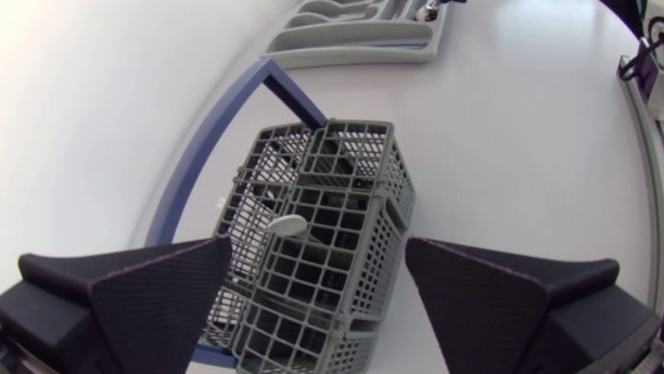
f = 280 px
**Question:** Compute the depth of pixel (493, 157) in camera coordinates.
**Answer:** That's 29.1 cm.

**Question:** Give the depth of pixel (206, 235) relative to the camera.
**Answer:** Estimated at 42.9 cm.

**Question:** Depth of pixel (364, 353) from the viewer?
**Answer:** Looks like 22.2 cm.

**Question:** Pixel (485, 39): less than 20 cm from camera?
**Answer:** No

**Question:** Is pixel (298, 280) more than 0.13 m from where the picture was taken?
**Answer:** Yes

